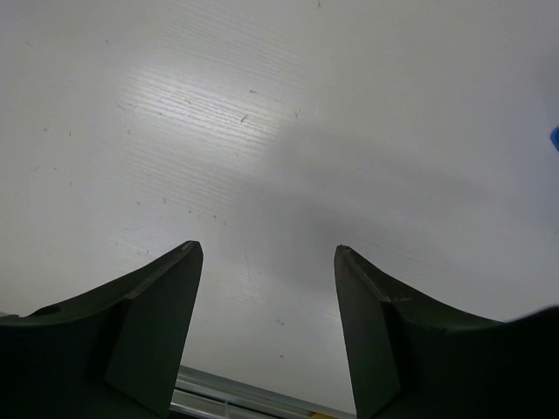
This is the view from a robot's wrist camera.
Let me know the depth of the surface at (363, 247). The camera is 34.5 cm from the surface at (363, 247).
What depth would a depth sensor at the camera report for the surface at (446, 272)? Roughly 35.1 cm.
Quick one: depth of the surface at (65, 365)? I'd say 5.9 cm.
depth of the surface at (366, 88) About 31.5 cm.
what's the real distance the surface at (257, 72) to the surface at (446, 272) ~27.3 cm
